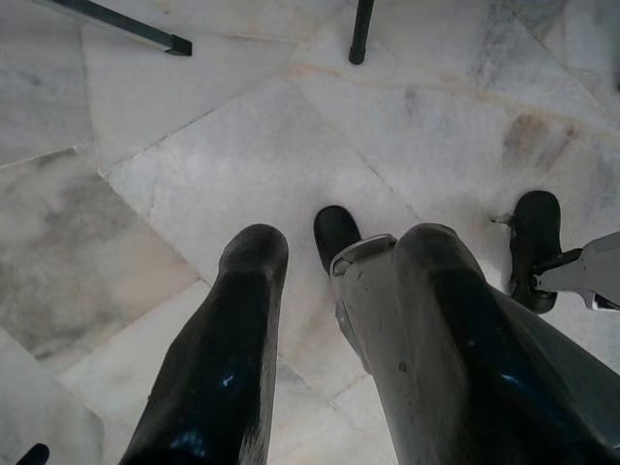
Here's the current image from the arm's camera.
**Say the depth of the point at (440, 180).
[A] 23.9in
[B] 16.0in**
A

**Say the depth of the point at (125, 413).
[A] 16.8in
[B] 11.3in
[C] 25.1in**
C

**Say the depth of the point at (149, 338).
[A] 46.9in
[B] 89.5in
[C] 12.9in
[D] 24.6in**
D

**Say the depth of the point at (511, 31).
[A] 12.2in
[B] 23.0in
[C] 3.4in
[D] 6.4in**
B

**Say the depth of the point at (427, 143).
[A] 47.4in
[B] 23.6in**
B

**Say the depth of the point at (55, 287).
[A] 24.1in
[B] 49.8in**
A

